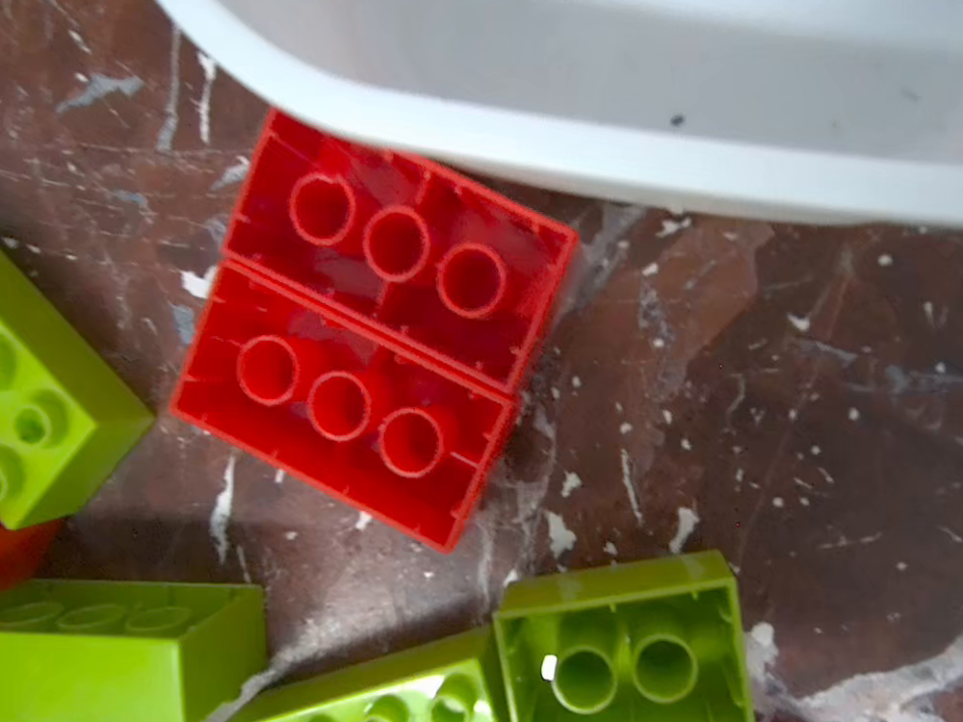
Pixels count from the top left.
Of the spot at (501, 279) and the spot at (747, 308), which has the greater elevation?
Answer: The spot at (501, 279)
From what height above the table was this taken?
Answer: 0.147 m
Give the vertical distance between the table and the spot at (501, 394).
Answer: 0.024 m
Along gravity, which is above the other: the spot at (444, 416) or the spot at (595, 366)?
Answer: The spot at (444, 416)
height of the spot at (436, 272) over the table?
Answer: 0.018 m
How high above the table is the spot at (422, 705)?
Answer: 0.019 m
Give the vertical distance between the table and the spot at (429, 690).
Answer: 0.020 m
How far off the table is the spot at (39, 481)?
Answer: 0.019 m
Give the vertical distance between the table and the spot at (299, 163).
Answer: 0.018 m
